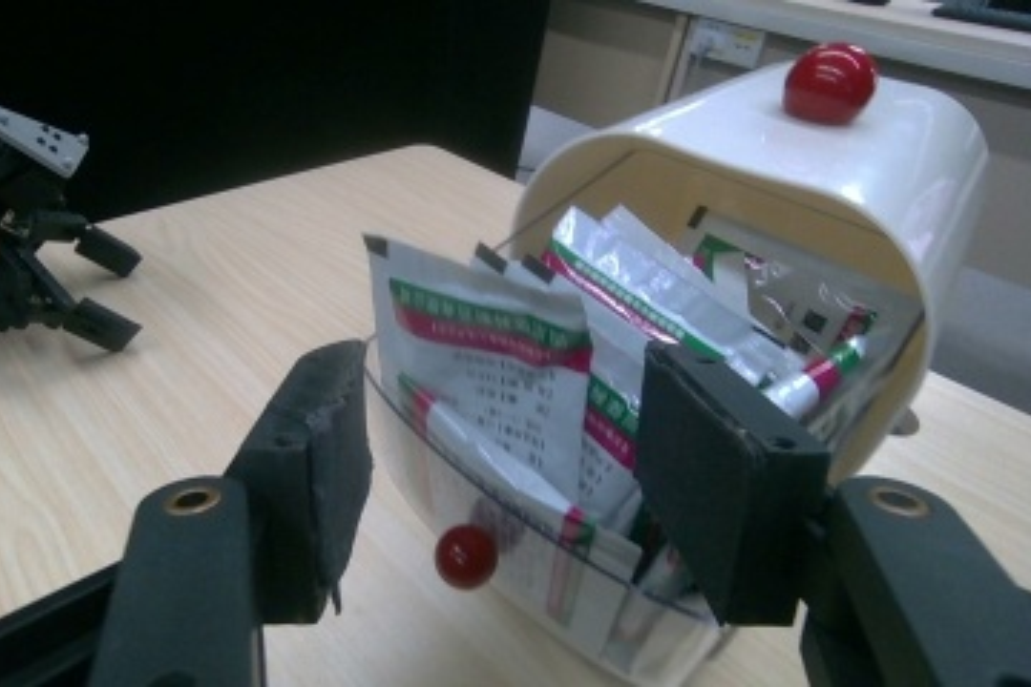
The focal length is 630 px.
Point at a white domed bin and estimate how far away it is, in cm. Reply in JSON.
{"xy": [846, 201], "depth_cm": 15.1}
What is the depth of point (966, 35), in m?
1.13
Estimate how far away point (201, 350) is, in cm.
40.5
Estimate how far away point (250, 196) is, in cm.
58.4
